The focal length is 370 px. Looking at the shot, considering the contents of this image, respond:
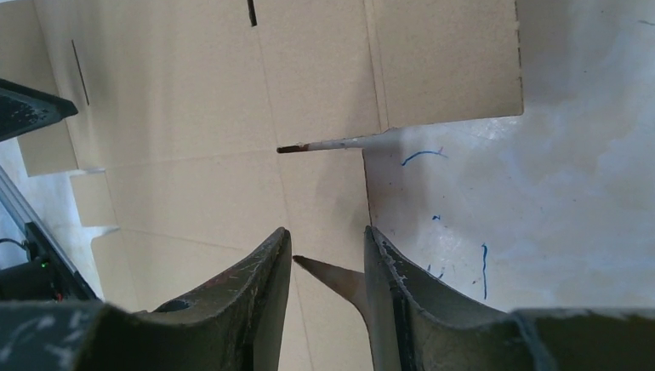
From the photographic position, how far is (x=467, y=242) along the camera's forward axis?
152 mm

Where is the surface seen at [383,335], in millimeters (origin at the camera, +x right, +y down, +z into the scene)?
(14, 39, 94)

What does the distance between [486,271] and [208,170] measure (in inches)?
6.91

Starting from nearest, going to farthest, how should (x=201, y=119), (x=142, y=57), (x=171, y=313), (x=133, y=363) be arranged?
(x=133, y=363), (x=171, y=313), (x=201, y=119), (x=142, y=57)

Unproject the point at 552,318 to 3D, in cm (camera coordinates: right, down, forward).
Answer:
(2.0, 1.2, 3.2)

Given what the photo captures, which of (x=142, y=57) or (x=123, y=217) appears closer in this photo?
(x=142, y=57)

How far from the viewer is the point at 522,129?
0.130 metres

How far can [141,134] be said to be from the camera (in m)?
0.293

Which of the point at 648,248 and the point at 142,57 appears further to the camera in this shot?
the point at 142,57

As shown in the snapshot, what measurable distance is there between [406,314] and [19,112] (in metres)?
0.320

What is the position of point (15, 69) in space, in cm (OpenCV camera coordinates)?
(-33.7, -12.5, 40.1)

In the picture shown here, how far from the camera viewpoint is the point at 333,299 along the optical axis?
199 mm

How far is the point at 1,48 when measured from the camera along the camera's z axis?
40.0cm

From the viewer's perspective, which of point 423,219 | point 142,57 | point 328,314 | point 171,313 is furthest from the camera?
point 142,57

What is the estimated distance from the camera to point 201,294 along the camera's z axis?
0.270 feet

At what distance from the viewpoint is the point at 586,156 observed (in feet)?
0.393

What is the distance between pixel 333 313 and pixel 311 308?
0.016 meters

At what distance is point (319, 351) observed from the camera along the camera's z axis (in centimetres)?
21.5

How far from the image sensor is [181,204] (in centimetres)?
27.4

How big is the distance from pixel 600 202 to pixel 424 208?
6.4cm

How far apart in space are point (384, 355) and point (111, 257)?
1.249 feet

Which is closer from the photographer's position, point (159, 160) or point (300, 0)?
point (300, 0)

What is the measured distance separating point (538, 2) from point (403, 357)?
120 mm
